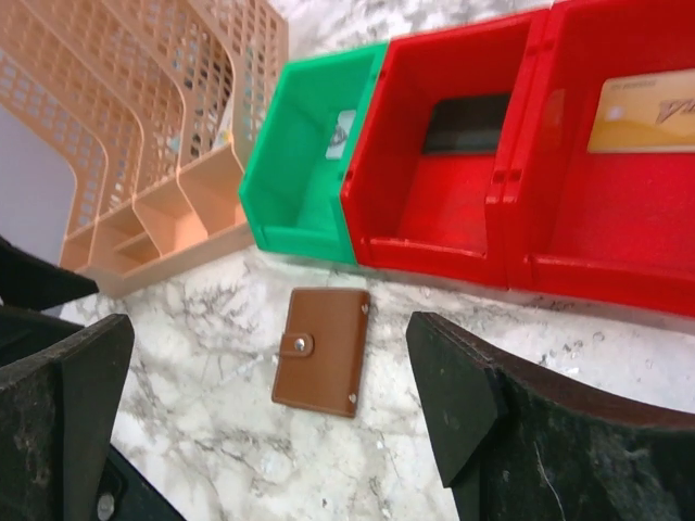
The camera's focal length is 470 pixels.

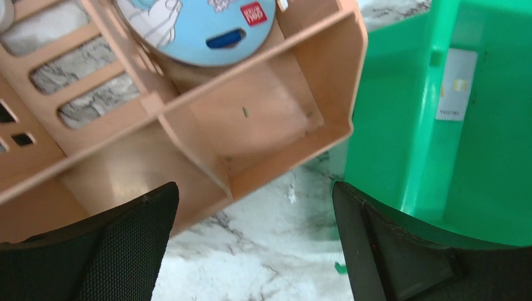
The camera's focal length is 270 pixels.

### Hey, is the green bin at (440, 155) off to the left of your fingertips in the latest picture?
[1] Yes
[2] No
[2] No

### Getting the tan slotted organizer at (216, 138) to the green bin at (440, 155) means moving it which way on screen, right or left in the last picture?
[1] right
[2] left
[1] right

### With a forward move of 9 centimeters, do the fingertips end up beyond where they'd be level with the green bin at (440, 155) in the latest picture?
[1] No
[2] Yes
[2] Yes

